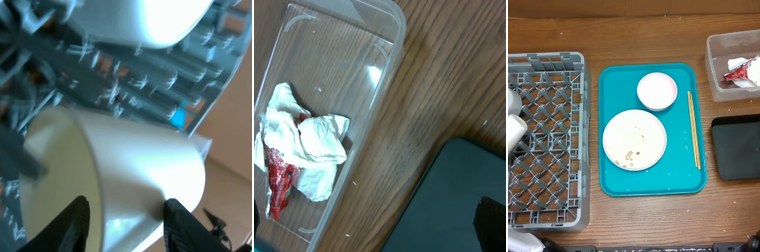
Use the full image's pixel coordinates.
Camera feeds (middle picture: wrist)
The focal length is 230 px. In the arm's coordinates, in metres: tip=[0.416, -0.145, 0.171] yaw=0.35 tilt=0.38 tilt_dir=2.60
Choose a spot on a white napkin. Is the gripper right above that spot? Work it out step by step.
White napkin: at (315, 151)
Spot straight below the gripper: (403, 135)
Gap right in the image ≈ -0.097 m
Gap up in the image ≈ -0.017 m
Image right, in the arm's axes = (cos(yaw), sin(yaw)) = (cos(0.35), sin(0.35)) = (0.939, 0.343)
Image up, in the arm's axes = (-sin(yaw), cos(yaw)) = (-0.343, 0.939)
Move = gap right × image right + gap up × image up = -0.097 × (0.939, 0.343) + (-0.017) × (-0.343, 0.939) = (-0.085, -0.049) m
Target = tip + move = (0.416, -0.145) + (-0.085, -0.049) = (0.331, -0.194) m
Length of the move = √((-0.085)² + (-0.049)²) = 0.098 m
Lined up (within 0.02 m)? 0.098 ≥ 0.02, so no
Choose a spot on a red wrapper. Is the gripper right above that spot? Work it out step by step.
Red wrapper: at (278, 183)
Spot straight below the gripper: (403, 135)
Gap right in the image ≈ -0.150 m
Gap up in the image ≈ -0.063 m
Image right, in the arm's axes = (cos(yaw), sin(yaw)) = (cos(0.35), sin(0.35)) = (0.939, 0.343)
Image up, in the arm's axes = (-sin(yaw), cos(yaw)) = (-0.343, 0.939)
Move = gap right × image right + gap up × image up = -0.150 × (0.939, 0.343) + (-0.063) × (-0.343, 0.939) = (-0.119, -0.111) m
Target = tip + move = (0.416, -0.145) + (-0.119, -0.111) = (0.297, -0.256) m
Length of the move = √((-0.119)² + (-0.111)²) = 0.163 m
Lined up (within 0.02 m)? 0.163 ≥ 0.02, so no
